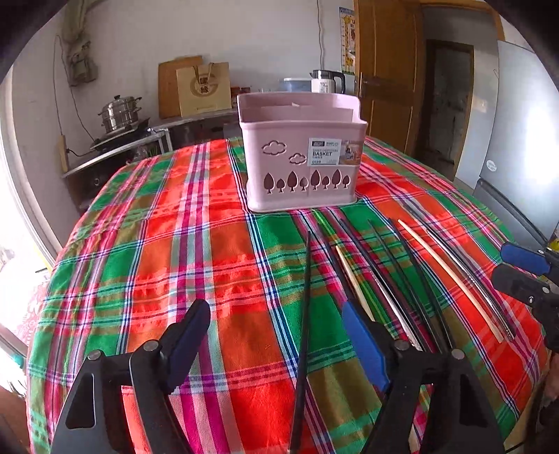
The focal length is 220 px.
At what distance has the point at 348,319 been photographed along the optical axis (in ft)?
0.340

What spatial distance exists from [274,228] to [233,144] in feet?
1.170

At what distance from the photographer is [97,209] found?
29.1 centimetres

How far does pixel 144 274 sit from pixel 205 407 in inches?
5.56

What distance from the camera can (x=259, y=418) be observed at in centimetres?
10.1

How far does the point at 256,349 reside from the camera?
0.452ft

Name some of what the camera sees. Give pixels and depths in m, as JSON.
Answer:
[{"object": "lone black chopstick", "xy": [305, 314], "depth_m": 0.157}]

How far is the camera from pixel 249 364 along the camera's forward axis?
129 millimetres

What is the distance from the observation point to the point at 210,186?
1.018 feet

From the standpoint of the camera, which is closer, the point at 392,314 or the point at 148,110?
the point at 392,314

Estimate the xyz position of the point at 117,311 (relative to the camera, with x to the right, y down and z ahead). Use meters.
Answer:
(-0.150, 0.063, 0.154)

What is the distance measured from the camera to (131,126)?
2.728 feet

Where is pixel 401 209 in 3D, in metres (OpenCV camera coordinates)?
(0.173, -0.049, 0.259)

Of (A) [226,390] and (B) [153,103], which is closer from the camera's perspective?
(A) [226,390]

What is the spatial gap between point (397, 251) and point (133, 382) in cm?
23.8

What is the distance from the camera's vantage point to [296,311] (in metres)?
0.160

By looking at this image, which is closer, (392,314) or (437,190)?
(392,314)

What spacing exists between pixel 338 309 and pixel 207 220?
173 mm
